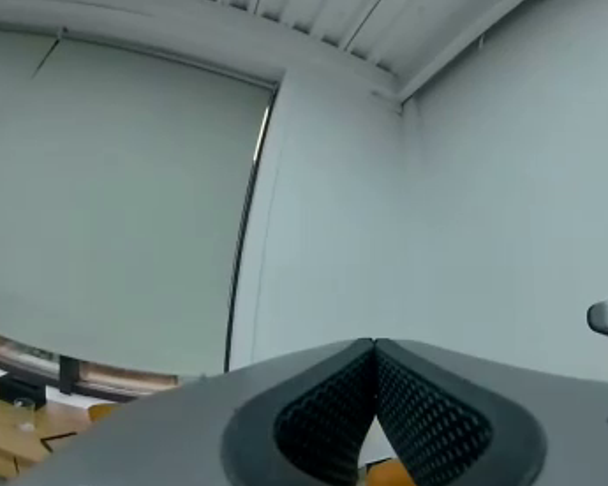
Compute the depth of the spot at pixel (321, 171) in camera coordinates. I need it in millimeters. 1620mm
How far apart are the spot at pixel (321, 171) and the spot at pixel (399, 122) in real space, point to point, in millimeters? 891mm
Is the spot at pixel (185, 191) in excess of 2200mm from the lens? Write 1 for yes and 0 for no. 0
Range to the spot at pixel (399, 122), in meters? 1.915m
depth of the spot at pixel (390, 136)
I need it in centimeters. 185.4cm
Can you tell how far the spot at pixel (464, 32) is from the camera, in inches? 45.5in
